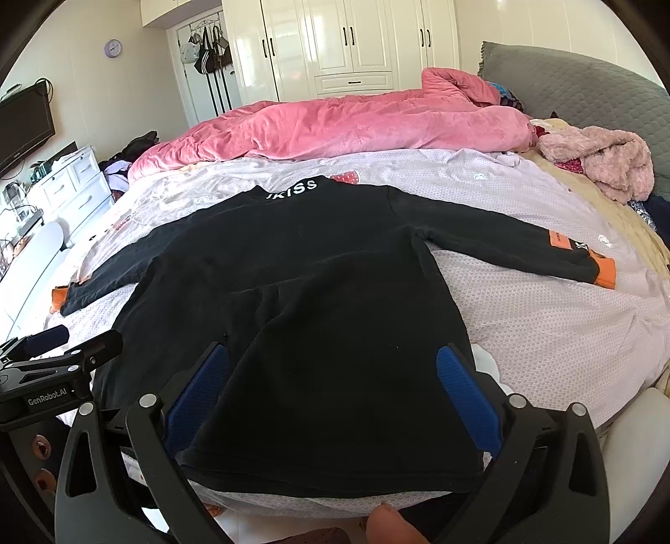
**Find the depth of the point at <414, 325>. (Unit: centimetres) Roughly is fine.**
Roughly 22cm

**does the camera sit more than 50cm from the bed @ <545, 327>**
No

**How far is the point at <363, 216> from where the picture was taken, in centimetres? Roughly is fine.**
Roughly 36cm

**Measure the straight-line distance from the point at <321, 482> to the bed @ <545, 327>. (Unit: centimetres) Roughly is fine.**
Roughly 25cm

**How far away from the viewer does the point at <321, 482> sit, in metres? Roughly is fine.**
Roughly 0.13m

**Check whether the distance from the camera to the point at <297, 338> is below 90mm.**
No

